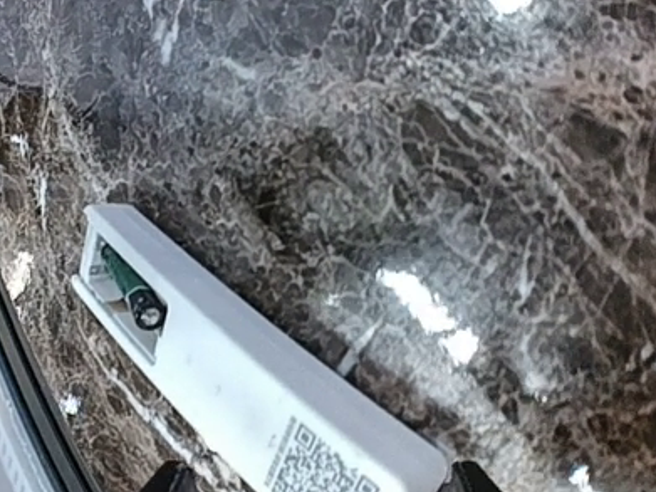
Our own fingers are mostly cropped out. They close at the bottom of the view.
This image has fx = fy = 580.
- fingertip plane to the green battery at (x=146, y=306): 7.1 cm
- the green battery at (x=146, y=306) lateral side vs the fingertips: left
